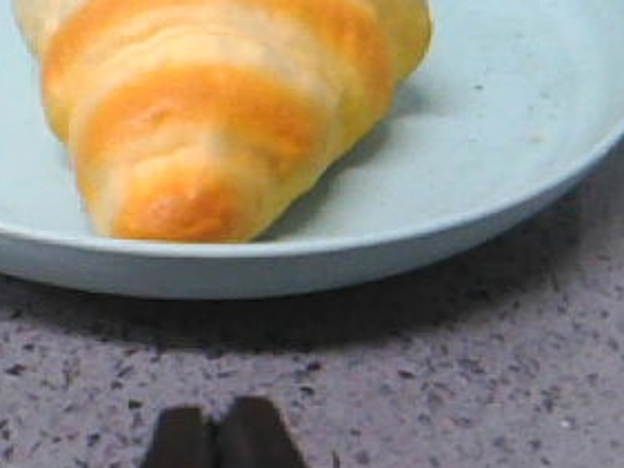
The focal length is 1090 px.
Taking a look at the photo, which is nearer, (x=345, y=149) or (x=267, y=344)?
(x=267, y=344)

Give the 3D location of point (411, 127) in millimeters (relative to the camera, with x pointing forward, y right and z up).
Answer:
(235, 21, 23)

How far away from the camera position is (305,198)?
21.2 cm

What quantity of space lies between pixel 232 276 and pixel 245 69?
3.7 centimetres

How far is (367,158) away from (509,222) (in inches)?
1.64

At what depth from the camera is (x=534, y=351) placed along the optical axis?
193 millimetres

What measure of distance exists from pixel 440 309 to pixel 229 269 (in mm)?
46

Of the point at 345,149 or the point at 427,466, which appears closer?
the point at 427,466

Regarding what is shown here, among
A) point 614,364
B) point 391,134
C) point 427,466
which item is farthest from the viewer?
point 391,134

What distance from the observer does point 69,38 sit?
0.195 m

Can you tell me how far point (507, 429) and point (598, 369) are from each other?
2.3 cm

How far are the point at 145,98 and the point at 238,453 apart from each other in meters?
0.095

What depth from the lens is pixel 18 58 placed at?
0.235 meters

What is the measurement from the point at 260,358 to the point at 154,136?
0.041 meters

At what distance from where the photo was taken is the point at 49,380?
0.172 m

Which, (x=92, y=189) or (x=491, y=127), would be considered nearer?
(x=92, y=189)

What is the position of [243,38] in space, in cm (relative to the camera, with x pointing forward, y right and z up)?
(18.7, -1.2, 3.4)

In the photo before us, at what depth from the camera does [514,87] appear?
9.79 inches

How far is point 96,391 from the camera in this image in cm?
17.2

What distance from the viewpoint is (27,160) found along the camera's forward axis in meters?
0.209

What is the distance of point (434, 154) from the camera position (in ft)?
0.751

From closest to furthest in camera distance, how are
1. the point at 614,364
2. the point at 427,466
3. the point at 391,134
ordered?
the point at 427,466 → the point at 614,364 → the point at 391,134

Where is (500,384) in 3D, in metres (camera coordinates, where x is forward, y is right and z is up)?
(0.186, 0.031, -0.025)
